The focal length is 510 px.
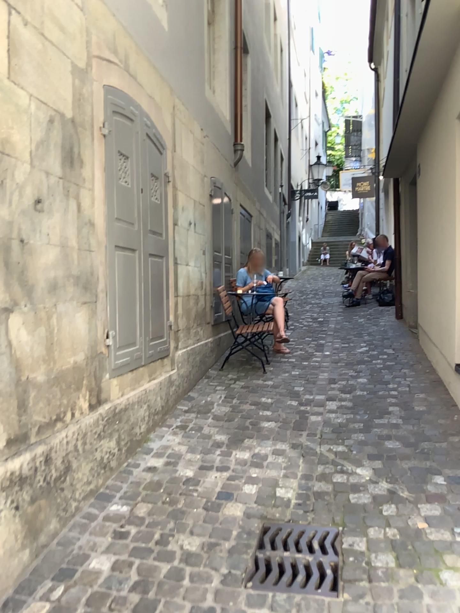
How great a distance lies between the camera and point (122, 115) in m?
3.13

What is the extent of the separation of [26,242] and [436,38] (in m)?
3.34

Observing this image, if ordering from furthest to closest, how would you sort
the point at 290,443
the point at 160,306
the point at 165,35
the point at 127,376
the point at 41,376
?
the point at 165,35, the point at 160,306, the point at 290,443, the point at 127,376, the point at 41,376

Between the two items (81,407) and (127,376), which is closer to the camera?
(81,407)

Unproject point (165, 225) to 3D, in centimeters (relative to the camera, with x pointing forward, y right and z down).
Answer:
(386, -50, -60)

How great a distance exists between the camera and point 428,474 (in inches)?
112

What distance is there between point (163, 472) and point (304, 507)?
854 mm

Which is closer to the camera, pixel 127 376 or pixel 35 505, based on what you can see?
pixel 35 505

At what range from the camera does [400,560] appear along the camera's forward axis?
6.92 feet

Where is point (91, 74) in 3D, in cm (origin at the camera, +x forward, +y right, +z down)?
(270, -74, -123)

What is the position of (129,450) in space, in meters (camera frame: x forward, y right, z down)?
(3.17, -0.63, 0.91)

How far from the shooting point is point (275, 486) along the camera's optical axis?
283 cm

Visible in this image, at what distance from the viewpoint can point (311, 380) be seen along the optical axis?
15.8 feet

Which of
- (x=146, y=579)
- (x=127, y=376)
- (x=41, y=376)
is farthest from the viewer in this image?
(x=127, y=376)

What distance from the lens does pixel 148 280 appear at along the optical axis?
3.52m

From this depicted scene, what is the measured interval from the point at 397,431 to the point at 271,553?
1.61 metres

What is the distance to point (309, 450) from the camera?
328 cm

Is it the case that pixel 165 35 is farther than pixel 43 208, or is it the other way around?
pixel 165 35

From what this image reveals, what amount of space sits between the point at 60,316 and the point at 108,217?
765mm

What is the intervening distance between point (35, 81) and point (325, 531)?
240 centimetres

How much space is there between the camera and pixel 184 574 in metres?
2.07

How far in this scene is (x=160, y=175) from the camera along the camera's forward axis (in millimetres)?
3768

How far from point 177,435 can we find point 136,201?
1604 mm
